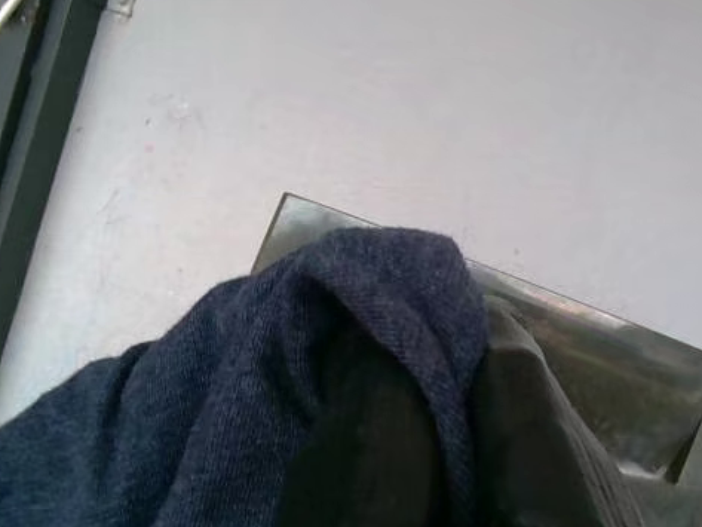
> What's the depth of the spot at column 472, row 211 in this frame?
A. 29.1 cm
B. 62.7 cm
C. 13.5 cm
B
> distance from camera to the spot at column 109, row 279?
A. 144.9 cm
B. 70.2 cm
B
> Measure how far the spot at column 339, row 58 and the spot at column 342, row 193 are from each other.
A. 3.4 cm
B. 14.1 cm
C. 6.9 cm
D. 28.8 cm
B
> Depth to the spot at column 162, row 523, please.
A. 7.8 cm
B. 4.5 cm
A
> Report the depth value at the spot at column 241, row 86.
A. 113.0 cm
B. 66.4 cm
B
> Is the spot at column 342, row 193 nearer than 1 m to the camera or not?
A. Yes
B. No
A
